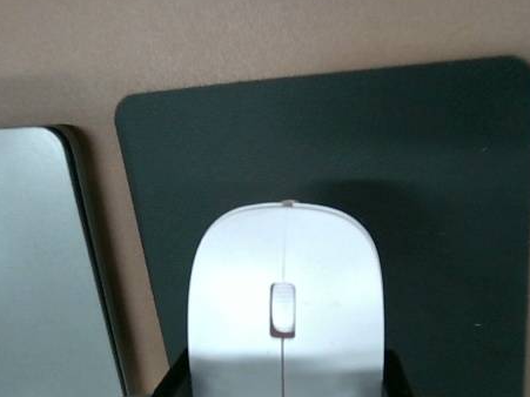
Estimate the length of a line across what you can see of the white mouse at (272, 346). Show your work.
Actual size ≈ 5.7 cm
Opposite edges: (188, 346), (383, 346)
Apparent size = 383 − 188 = 195 px
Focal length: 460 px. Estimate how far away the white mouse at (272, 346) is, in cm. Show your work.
Distance from the camera = focal length × actual size / apparent size = 460 × 5.7 / 195 = 13.4 cm
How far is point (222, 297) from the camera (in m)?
0.131
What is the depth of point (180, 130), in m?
0.185
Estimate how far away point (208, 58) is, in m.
0.176
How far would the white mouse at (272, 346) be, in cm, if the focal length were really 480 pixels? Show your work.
Distance from the camera = focal length × actual size / apparent size = 480 × 5.7 / 195 = 14.0 cm
